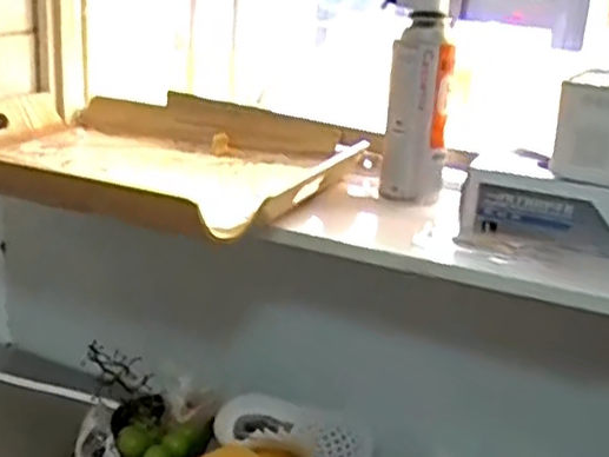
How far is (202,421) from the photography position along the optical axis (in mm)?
768

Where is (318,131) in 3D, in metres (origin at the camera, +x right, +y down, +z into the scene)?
(0.015, -0.107, 0.863)

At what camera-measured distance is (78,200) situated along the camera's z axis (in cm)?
66.0

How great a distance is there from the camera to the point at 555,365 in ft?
2.342

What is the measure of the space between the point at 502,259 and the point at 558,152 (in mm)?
102

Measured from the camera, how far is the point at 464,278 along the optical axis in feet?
2.092

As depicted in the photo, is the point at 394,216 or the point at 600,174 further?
the point at 394,216

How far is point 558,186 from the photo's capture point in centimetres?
66.9

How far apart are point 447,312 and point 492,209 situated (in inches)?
3.97

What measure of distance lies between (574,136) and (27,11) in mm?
636

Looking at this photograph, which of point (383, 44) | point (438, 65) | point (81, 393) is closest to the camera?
point (438, 65)

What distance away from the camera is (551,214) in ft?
2.225

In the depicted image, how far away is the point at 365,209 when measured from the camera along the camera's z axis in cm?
78.8

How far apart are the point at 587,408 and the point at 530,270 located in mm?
195

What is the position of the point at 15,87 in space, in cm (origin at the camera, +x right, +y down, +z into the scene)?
(-34.4, -16.8, 92.0)

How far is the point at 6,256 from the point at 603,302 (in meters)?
0.696

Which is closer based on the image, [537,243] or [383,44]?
[537,243]

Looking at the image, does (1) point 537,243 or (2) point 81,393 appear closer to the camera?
(1) point 537,243

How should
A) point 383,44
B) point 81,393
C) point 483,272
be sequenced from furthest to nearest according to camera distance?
point 81,393 > point 383,44 > point 483,272

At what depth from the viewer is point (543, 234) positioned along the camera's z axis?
683 millimetres

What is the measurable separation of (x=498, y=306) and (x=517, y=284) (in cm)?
4.6

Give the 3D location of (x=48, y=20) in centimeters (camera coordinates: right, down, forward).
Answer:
(-31.0, -25.2, 93.7)

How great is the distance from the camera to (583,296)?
59.7 centimetres
